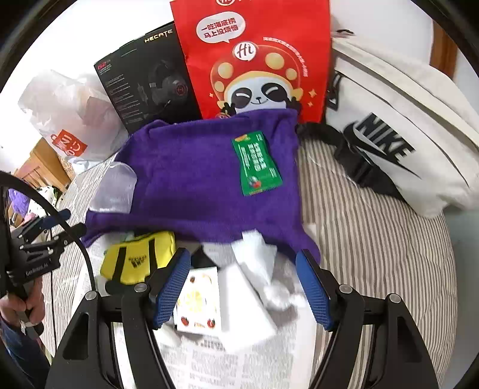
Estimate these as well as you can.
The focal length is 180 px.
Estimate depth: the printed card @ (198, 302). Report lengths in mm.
153mm.
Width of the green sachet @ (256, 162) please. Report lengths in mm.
49mm.
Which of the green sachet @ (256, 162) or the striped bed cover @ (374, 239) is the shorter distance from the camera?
The striped bed cover.
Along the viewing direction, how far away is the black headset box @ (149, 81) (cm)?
26.0cm.
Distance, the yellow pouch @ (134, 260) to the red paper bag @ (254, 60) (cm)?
32.7cm.
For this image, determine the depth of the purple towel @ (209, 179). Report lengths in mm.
275mm.
